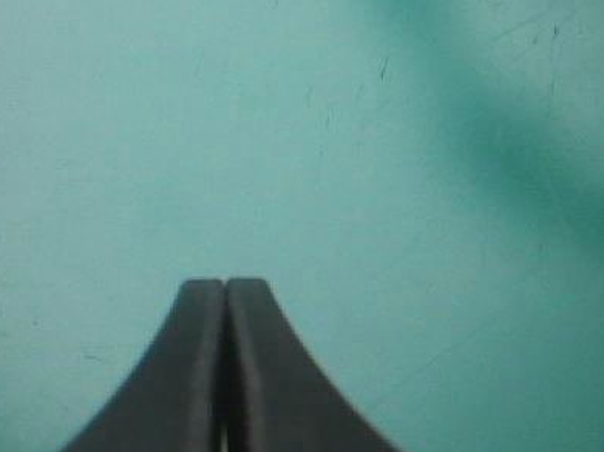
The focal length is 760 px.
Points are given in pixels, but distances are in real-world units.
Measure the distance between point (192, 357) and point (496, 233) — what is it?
0.38m

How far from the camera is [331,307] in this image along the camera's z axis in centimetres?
41.3

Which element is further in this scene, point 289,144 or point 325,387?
point 289,144

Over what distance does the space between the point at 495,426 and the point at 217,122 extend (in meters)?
0.21

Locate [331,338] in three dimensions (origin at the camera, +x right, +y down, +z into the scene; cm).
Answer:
(1.4, 5.7, 40.7)

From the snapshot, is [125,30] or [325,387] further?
[125,30]

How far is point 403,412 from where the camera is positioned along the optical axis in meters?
0.41

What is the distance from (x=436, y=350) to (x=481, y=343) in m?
0.03

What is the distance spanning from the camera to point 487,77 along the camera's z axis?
488 millimetres

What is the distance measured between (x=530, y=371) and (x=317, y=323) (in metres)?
0.12

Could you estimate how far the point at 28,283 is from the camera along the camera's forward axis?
0.37m

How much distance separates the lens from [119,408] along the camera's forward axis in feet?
0.27

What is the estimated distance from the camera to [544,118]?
1.602ft

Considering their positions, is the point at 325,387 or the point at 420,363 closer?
the point at 325,387

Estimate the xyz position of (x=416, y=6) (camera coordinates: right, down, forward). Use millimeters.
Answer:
(74, -142, 492)

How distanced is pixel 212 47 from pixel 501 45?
18.9 cm

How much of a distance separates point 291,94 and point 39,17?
0.15 meters

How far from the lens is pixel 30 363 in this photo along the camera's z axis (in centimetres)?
36.3

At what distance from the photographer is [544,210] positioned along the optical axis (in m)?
0.47

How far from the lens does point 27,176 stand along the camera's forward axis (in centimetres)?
39.1

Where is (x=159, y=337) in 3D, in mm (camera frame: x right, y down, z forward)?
(-18, 14, 97)
